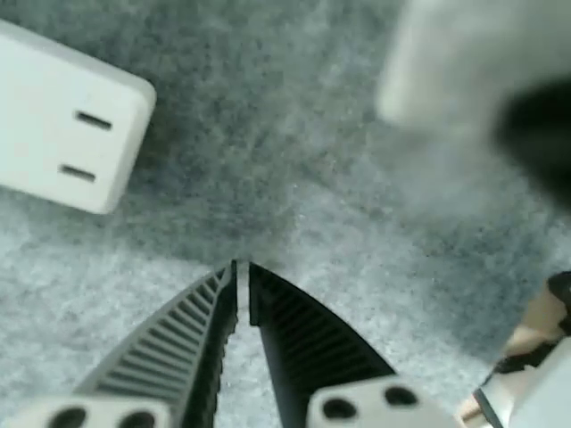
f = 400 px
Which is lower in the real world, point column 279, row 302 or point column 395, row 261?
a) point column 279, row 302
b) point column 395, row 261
b
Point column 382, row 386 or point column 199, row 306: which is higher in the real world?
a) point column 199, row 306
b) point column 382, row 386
b
